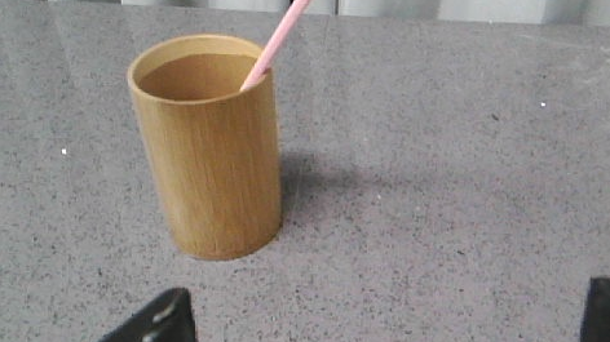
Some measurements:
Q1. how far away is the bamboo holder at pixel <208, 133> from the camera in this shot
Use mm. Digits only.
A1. 359

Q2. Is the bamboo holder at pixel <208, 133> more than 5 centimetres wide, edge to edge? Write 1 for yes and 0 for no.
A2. 1

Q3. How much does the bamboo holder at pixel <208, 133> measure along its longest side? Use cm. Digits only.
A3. 14.6

